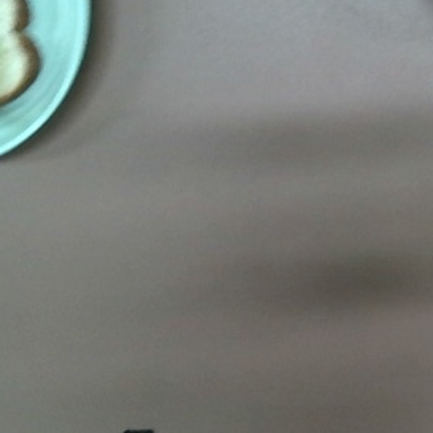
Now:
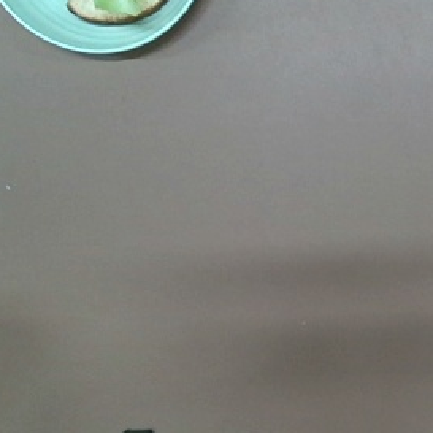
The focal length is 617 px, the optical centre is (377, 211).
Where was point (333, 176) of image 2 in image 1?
[305, 316]
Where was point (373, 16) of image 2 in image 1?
[353, 88]
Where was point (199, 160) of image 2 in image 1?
[110, 300]
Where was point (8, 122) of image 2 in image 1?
out of view
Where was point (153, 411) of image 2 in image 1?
out of view
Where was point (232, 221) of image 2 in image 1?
[165, 377]
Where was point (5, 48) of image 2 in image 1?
out of view
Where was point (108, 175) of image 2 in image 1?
out of view
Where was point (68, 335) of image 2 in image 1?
out of view
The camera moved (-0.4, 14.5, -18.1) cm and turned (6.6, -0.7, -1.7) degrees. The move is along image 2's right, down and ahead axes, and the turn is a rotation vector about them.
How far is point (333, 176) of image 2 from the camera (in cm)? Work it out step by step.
Match in image 1: (305, 316)
Lens distortion: small
Corrected for the turn = (305, 316) rotated by (-6.6, 0.7, 1.7) degrees = (307, 389)
Disparity in y = 389 - 176 = 213 px
Pixels from centre = 389 - 211 = 178 px
Depth = (focal length * move down - pixels from centre * move ahead) / disparity = (617 * 14.5 - 178 * (-18.1)) / 213 = (8946.5 - (-3221.8)) / 213 = 12168.3 / 213 = 57.1 cm
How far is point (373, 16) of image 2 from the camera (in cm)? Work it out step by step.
Match in image 1: (353, 88)
Lens distortion: small
Corrected for the turn = (353, 88) rotated by (-6.6, 0.7, 1.7) degrees = (363, 160)
Disparity in y = 160 - 16 = 144 px
Pixels from centre = 160 - 211 = -51 px
Depth = (focal length * move down - pixels from centre * move ahead) / disparity = (617 * 14.5 - (-51) * (-18.1)) / 144 = (8946.5 - 923.1) / 144 = 8023.4 / 144 = 55.7 cm
